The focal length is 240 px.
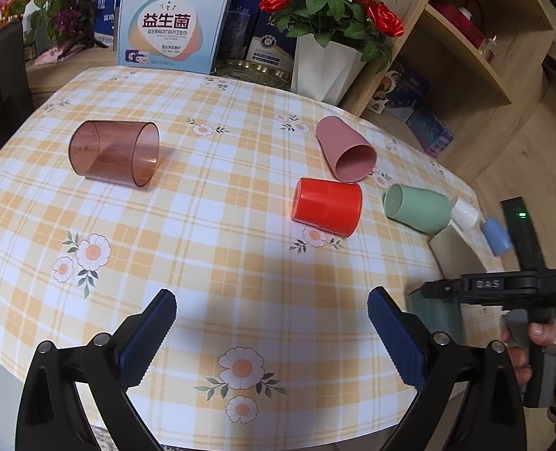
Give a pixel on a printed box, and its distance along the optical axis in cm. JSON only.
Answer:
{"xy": [172, 29], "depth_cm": 36.9}

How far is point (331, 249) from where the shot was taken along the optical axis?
0.273 meters

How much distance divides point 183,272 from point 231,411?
0.431ft

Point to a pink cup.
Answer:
[345, 154]

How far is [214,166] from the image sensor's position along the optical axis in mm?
283

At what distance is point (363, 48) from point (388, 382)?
500 millimetres

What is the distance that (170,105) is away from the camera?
1.078ft

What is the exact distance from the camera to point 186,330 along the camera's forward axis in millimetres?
175

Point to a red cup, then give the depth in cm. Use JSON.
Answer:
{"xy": [328, 206], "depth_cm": 24.3}

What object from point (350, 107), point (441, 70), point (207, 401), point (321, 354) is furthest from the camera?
point (441, 70)

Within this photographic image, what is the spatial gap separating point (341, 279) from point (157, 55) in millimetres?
631

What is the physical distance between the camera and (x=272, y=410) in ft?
0.518

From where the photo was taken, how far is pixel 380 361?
0.212 m

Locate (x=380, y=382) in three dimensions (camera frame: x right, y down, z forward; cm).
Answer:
(11.3, 17.0, 19.8)

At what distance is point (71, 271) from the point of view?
15.6 centimetres

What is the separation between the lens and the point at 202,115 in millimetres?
335

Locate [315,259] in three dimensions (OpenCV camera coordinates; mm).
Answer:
(42, 38, 258)

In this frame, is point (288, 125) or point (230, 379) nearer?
point (230, 379)

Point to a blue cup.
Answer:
[496,235]

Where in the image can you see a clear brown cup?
(116,153)

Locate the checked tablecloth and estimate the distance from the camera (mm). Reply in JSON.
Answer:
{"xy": [195, 235], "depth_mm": 225}

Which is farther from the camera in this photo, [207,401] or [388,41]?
[388,41]

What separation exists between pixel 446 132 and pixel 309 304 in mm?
746
